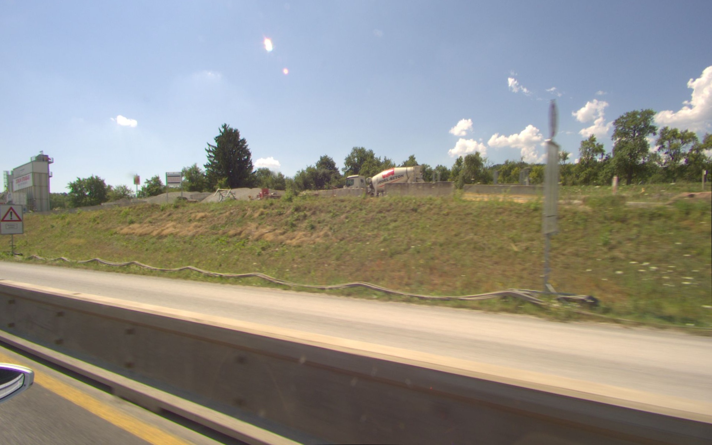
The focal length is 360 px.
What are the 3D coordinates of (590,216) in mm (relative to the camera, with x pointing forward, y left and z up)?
(12938, -8318, 432)

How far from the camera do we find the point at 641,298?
27.7ft

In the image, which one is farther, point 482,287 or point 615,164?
point 615,164

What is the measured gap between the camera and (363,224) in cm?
1703

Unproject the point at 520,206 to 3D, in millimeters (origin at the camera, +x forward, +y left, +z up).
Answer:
(14739, -6650, 891)

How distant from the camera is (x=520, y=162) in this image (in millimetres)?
79911

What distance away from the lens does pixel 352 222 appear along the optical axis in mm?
17538

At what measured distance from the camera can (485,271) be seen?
447 inches

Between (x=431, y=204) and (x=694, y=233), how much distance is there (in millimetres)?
9132

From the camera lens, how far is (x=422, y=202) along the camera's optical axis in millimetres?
17450

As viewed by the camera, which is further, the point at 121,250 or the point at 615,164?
the point at 615,164

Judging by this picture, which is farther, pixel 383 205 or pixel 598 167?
pixel 598 167

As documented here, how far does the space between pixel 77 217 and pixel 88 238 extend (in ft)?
27.7

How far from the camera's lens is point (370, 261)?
13642 millimetres

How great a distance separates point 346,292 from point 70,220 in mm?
34013

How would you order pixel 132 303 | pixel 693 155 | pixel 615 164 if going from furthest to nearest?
pixel 615 164 → pixel 693 155 → pixel 132 303

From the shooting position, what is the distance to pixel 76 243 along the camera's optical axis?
26.1 m

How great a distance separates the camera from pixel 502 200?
16.5m

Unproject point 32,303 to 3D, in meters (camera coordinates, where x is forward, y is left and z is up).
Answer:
(4.67, 4.15, -0.91)

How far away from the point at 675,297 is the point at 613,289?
1.21 metres

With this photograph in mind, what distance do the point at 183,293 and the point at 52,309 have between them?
4803mm

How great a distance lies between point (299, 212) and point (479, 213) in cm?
966

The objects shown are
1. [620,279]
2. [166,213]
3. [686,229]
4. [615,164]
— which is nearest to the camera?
[620,279]
